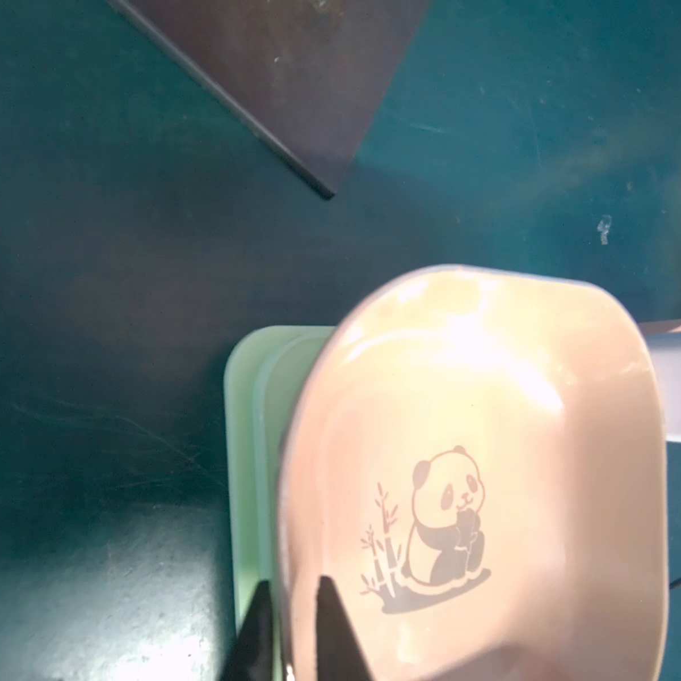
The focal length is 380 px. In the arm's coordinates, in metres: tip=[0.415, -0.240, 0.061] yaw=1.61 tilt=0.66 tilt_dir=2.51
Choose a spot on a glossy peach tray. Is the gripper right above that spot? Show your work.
Glossy peach tray: pixel (473, 471)
Where the gripper would land: (239, 522)
Error right in the picture: about 0.088 m
Error up in the picture: about 0.014 m
Picture right, in the arm's axes = (cos(yaw), sin(yaw)) = (cos(1.61), sin(1.61)) = (-0.039, 0.999)
Picture up, in the arm's axes = (-sin(yaw), cos(yaw)) = (-0.999, -0.039)
Move = error right * picture right + error up * picture up = 0.088 * (-0.039, 0.999) + 0.014 * (-0.999, -0.039) = (-0.017, 0.087) m
Goal = tip + move = (0.415, -0.240) + (-0.017, 0.087) = (0.398, -0.153) m
Distance to move = sqrt((-0.017)^2 + 0.087^2) = 0.089 m
Lined up (within 0.02 m)? 0.089 >= 0.02, so no
